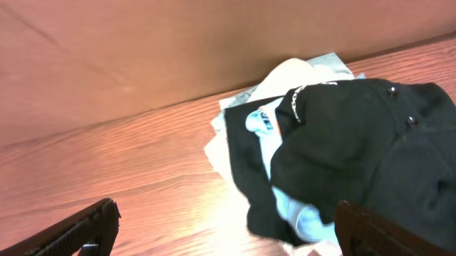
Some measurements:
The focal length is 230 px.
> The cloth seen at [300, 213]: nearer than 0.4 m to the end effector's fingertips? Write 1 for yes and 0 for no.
1
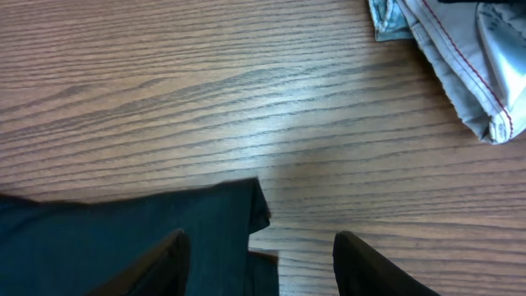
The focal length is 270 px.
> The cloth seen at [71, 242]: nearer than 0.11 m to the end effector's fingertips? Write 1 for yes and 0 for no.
0
